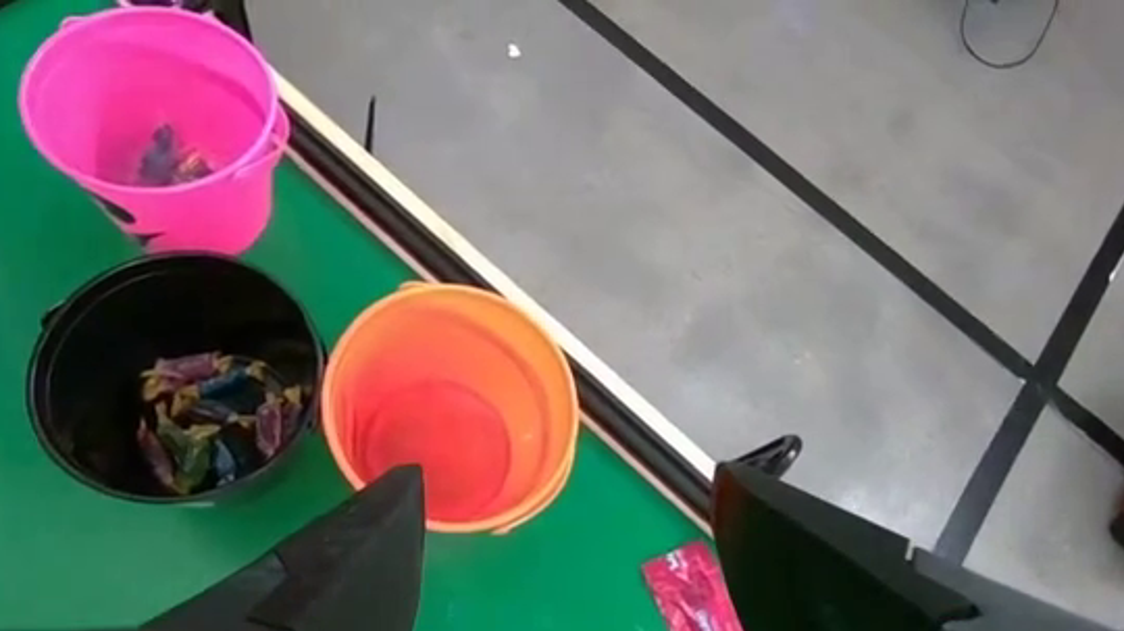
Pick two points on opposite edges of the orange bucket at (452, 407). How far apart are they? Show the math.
Actual span ~ 15.0 cm
Opposite edges: (338, 344), (571, 470)
Span in the image = sqrt((571 - 338)**2 + (470 - 344)**2) = 265 px
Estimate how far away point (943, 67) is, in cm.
215.8
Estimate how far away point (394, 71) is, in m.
1.708
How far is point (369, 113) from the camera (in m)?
1.649
